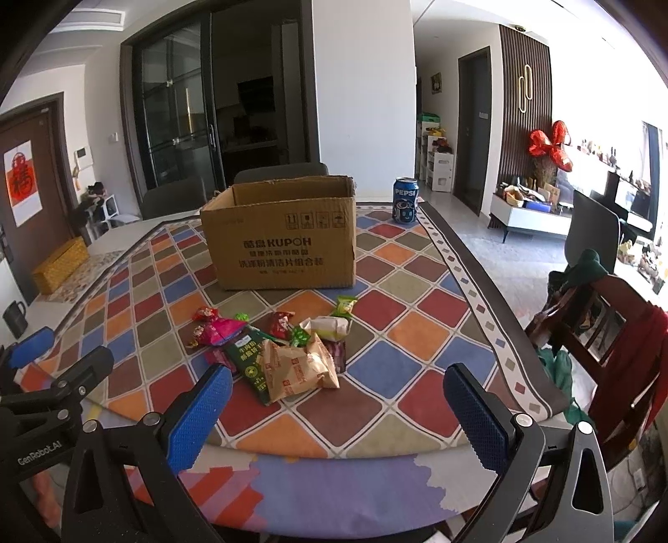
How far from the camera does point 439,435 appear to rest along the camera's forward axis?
8.18 inches

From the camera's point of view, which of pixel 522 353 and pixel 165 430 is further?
pixel 522 353

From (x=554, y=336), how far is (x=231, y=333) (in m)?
0.645

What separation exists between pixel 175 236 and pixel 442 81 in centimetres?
420.7

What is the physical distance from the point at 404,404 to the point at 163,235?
0.829 meters

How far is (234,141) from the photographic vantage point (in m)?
3.152

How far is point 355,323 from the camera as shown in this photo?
13.90 inches

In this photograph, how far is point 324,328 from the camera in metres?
0.310

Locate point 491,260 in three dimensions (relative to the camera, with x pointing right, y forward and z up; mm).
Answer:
(1271, 1856, 224)

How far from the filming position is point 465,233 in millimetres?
2270

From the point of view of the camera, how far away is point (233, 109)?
285.9 centimetres

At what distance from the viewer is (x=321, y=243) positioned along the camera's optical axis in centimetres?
36.3

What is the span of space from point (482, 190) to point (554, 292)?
2.699 meters

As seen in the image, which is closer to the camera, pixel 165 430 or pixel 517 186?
pixel 165 430

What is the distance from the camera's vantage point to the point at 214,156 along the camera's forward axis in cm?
151.1

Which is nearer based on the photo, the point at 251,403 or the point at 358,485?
the point at 358,485

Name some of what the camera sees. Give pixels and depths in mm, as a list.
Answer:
- tan packet (298,372): 247 mm
- Pepsi can (405,205): 591 mm
- box (284,238): 358 mm

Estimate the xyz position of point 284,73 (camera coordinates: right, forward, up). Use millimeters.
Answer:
(-357, 1254, 1433)
